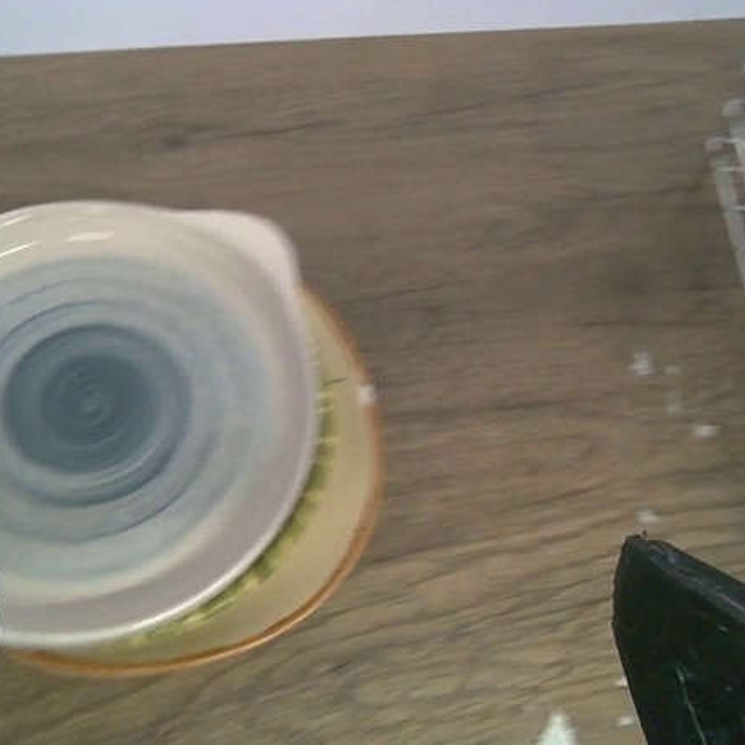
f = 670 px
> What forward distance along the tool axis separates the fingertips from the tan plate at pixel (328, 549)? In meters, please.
0.138 m
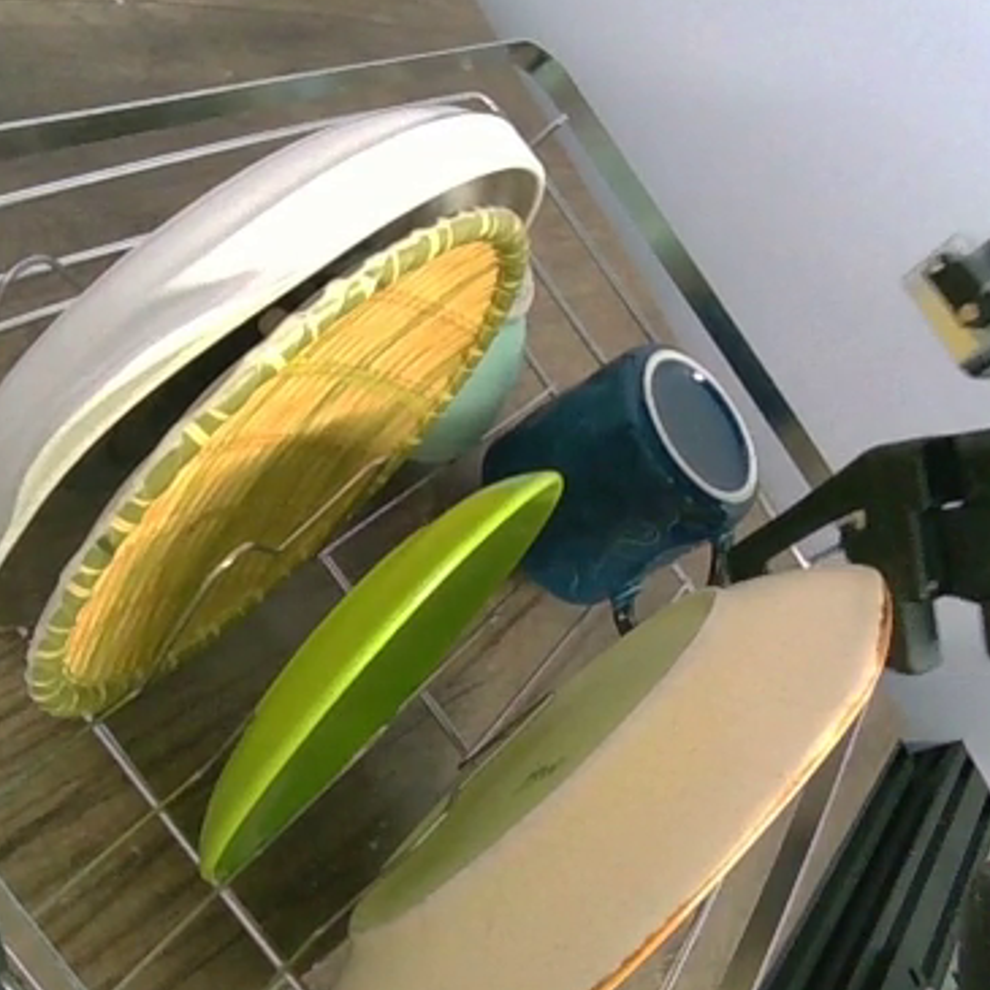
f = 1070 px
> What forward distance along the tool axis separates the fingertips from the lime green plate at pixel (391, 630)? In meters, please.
0.137 m
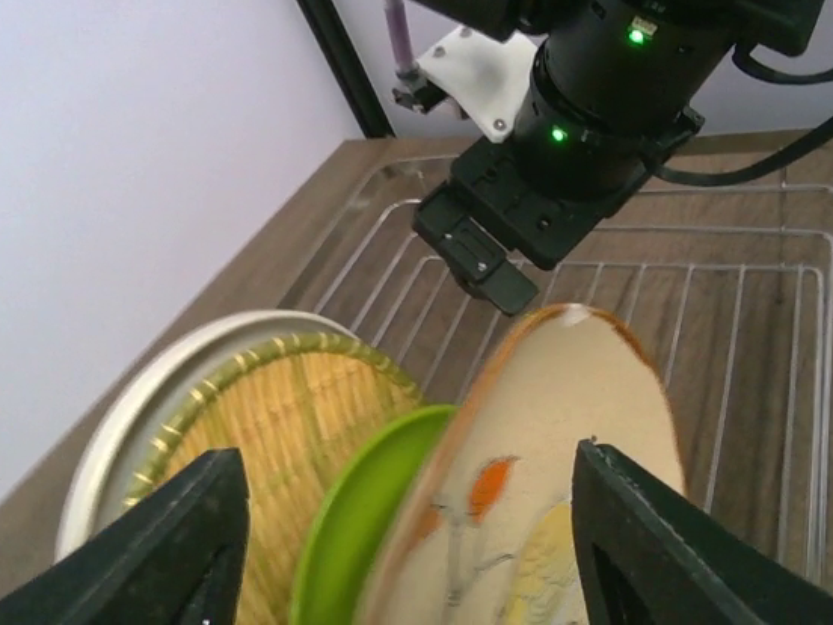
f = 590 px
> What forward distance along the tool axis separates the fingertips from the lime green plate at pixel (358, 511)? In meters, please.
0.090 m
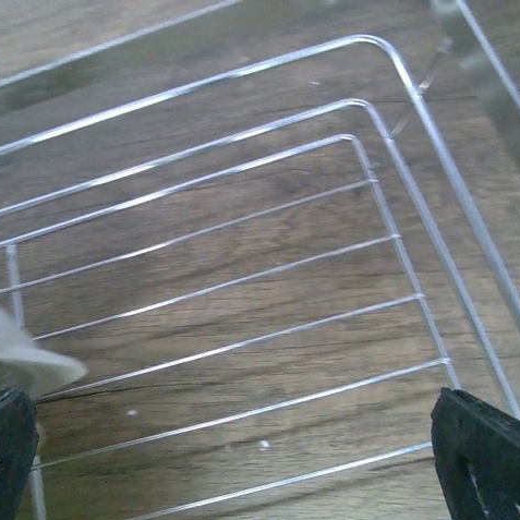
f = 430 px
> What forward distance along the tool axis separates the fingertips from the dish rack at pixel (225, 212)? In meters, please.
0.164 m
